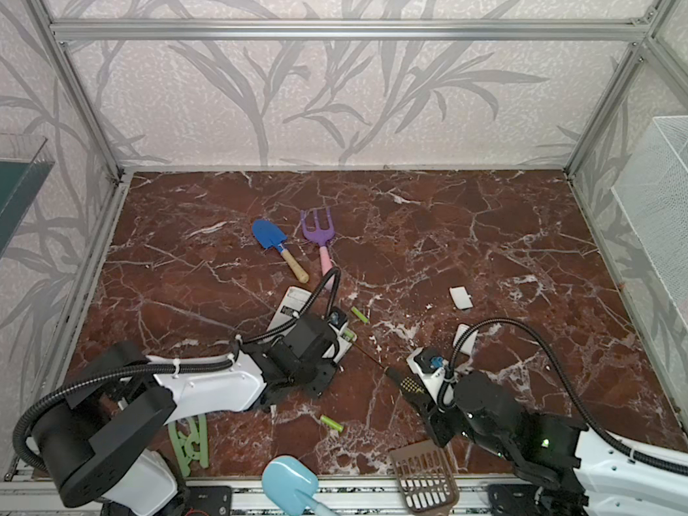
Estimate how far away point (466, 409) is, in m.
0.627
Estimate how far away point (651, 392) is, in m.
0.884
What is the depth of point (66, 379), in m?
0.904
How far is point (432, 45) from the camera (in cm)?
103.0
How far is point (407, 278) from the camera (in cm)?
104.5
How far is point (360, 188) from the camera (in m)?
1.218
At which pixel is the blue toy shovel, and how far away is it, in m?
(267, 234), 1.140 m
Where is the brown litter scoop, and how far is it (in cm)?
(426, 471), 79.4 cm
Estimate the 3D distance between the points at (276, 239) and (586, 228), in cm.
73.3
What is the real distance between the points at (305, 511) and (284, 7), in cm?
90.7
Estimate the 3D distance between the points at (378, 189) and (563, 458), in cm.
73.9
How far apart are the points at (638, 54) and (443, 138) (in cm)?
44.0
